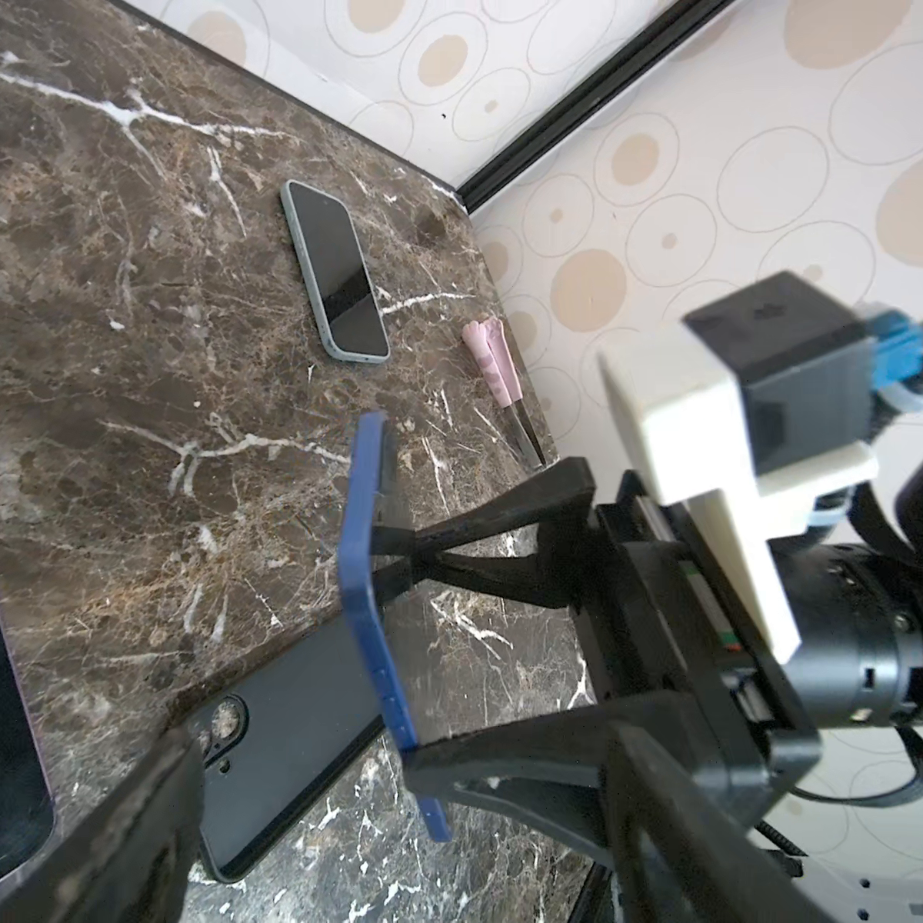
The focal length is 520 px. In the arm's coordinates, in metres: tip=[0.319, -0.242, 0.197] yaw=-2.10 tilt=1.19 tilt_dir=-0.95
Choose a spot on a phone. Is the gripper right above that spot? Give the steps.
Phone: at (324, 238)
Where the gripper would land: (55, 784)
Offset right in the image ≈ 0.084 m
Offset up in the image ≈ 0.371 m
Image right, in the arm's axes = (cos(yaw), sin(yaw)) = (cos(-2.10), sin(-2.10)) = (-0.505, -0.863)
Image up, in the arm's axes = (-sin(yaw), cos(yaw)) = (0.863, -0.505)
Move = offset right × image right + offset up × image up = 0.084 × (-0.505, -0.863) + 0.371 × (0.863, -0.505) = (0.278, -0.260) m
Target = tip + move = (0.319, -0.242) + (0.278, -0.260) = (0.597, -0.502) m
Distance to move = √(0.278² + (-0.260)²) = 0.381 m
Lined up (within 0.02 m)? 0.381 ≥ 0.02, so no
